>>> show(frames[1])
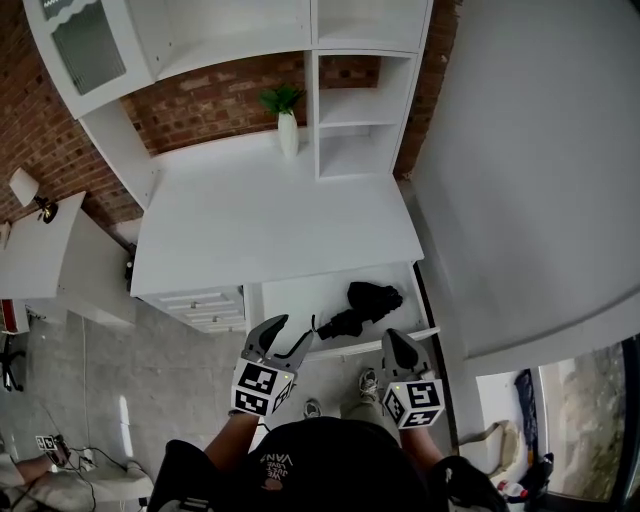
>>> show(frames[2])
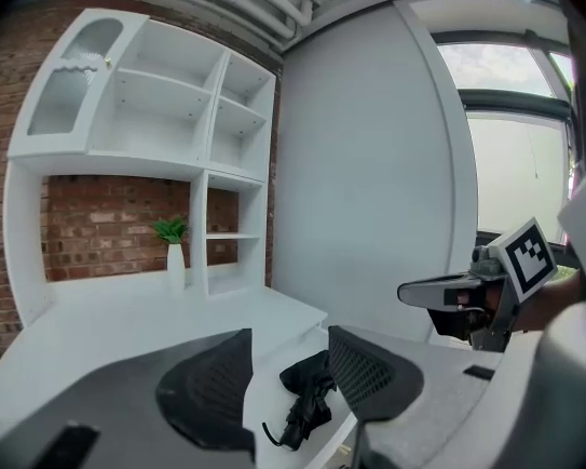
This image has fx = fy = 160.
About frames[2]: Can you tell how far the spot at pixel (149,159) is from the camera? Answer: Roughly 40 centimetres
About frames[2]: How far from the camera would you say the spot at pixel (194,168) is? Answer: Roughly 53 centimetres
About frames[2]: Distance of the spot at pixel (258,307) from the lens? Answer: Roughly 57 centimetres
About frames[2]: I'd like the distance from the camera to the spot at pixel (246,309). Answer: Roughly 54 centimetres
